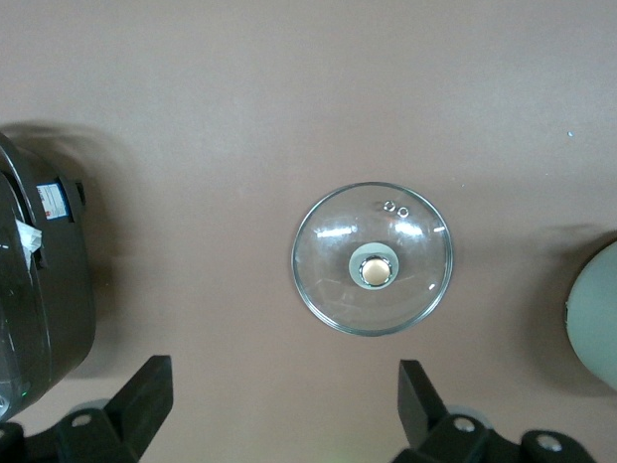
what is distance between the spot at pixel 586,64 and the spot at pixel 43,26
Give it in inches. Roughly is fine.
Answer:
30 in.
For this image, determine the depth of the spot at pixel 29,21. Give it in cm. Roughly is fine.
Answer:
55 cm.
